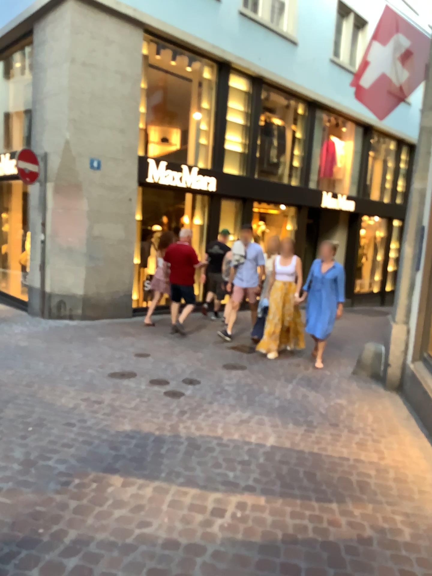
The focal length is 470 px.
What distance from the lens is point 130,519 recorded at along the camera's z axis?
223 cm

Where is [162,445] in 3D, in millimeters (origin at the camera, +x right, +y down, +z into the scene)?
(-351, 1083, 3113)

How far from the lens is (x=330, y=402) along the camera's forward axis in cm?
432

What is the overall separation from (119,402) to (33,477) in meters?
1.34

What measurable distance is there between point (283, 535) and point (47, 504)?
115 centimetres

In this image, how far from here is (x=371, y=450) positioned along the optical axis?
329 cm

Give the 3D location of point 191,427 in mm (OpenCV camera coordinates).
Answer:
(-176, 1078, 3479)

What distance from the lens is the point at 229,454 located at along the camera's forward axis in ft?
10.0

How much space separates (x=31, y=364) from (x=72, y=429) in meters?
1.80

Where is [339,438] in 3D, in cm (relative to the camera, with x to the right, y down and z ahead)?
(92, 115, 346)

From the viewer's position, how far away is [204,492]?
254 centimetres

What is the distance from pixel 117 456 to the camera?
114 inches

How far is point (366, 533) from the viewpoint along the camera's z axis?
7.40 ft

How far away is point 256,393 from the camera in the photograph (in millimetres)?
4465

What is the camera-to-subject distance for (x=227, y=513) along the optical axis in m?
2.36
